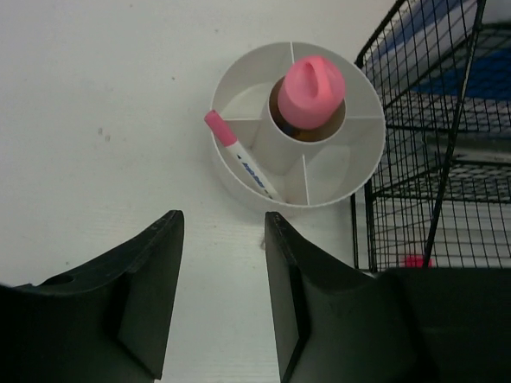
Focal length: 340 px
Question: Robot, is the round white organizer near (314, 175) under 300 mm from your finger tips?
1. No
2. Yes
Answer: 2

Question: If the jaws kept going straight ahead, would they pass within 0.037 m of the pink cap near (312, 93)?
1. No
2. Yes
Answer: 1

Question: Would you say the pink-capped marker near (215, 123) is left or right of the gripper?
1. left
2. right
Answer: 1

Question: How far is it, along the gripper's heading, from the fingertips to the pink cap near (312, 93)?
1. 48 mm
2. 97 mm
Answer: 2

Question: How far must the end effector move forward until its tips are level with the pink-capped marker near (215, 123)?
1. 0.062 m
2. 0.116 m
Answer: 2

